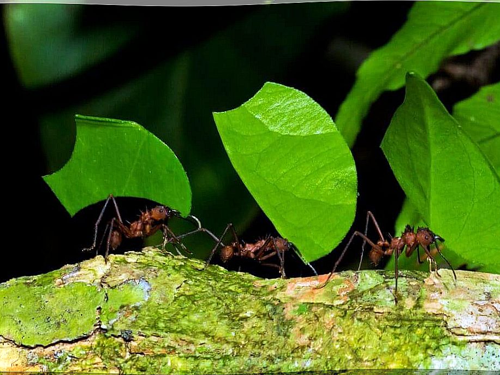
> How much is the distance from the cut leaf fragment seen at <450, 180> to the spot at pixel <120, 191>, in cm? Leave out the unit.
3.4
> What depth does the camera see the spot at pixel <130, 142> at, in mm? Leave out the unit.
81
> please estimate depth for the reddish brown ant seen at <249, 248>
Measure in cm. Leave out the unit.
8.7
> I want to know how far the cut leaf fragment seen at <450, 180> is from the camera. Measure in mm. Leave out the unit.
76
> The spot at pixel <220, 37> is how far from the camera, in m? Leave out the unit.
0.091
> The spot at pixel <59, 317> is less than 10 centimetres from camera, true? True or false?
true
